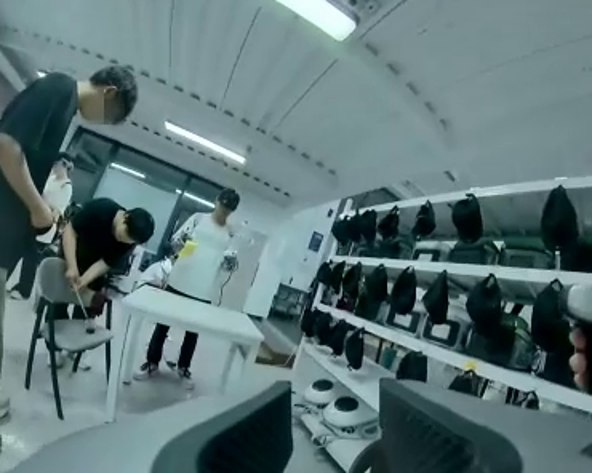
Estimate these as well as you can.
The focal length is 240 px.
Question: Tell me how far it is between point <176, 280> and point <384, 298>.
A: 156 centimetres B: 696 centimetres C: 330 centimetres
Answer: A

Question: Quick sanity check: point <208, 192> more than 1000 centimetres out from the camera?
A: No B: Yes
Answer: A

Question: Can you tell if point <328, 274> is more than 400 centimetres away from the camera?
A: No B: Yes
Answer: A

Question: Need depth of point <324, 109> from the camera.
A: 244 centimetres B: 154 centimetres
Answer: A

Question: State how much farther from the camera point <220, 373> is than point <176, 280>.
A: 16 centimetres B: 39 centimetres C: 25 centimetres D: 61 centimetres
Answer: B

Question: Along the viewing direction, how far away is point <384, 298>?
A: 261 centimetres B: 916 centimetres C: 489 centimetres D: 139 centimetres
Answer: D

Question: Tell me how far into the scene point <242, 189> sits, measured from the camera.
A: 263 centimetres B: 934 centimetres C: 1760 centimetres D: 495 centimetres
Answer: D

